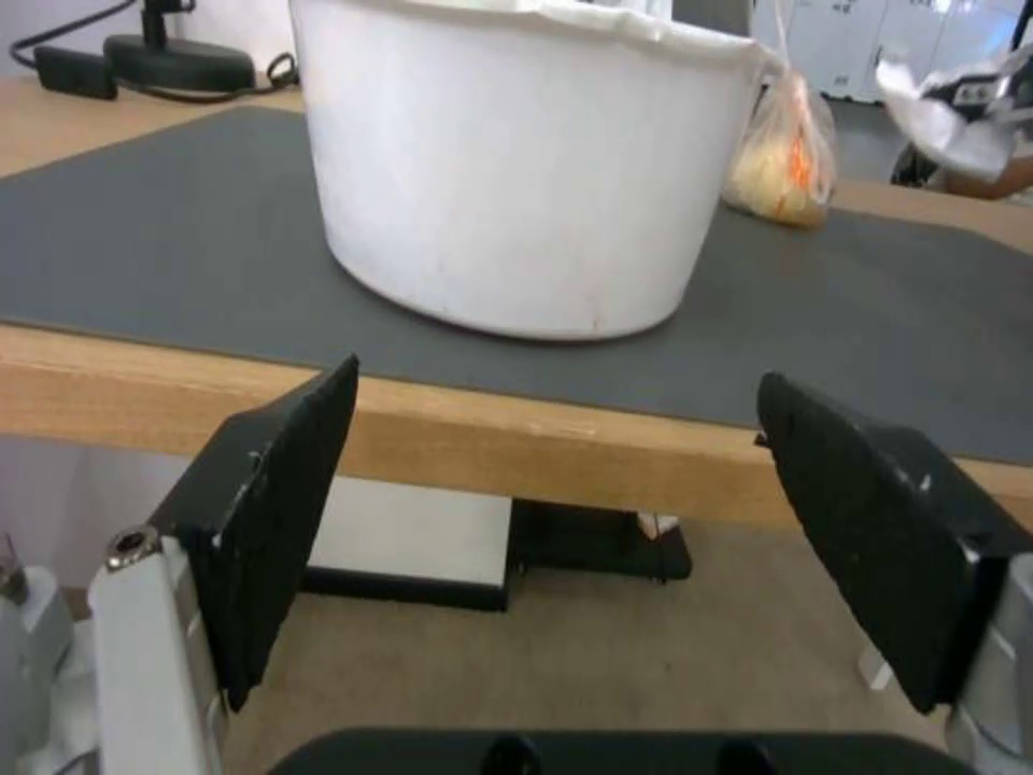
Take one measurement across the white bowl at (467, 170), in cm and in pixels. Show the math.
Real size ≈ 17.2 cm
Edge pixels: (313, 170), (726, 170)
Size in pixels = 726 − 313 = 413 px
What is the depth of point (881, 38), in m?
2.637
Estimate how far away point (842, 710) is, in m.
1.079
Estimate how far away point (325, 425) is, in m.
0.109
